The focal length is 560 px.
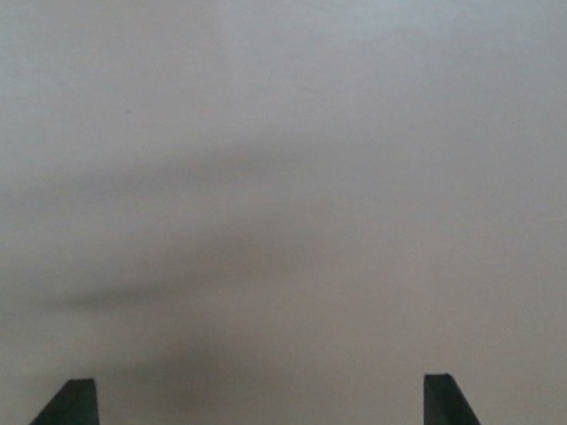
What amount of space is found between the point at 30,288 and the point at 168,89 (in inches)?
10.88

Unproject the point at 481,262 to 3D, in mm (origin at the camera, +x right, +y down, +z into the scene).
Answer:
(213, 54, 592)

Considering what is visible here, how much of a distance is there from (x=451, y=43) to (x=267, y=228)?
26.7 cm

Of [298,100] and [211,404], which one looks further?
[211,404]

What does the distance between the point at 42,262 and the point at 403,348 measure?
412 millimetres

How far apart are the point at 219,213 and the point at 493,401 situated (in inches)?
14.87

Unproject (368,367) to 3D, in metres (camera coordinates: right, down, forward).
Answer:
(0.097, 0.174, 0.634)

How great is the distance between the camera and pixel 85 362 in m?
0.653

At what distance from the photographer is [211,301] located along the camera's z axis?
0.623m

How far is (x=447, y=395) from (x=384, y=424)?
1.844 ft

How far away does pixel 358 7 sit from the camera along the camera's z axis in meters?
0.528

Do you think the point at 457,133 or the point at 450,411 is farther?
the point at 457,133

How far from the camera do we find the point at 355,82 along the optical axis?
1.797 ft

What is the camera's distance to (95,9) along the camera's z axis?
54.2 centimetres

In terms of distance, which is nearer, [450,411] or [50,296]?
[450,411]

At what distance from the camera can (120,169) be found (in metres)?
0.587

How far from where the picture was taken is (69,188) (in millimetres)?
596

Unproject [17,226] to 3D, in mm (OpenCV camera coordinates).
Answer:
(-289, 15, 612)

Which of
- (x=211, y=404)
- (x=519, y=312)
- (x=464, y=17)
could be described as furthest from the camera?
(x=211, y=404)

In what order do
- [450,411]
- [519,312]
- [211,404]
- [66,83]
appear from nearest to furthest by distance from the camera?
1. [450,411]
2. [66,83]
3. [519,312]
4. [211,404]

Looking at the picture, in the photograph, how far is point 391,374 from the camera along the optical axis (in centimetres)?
63.5

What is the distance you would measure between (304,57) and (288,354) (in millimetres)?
327

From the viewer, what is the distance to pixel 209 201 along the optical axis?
0.591 metres
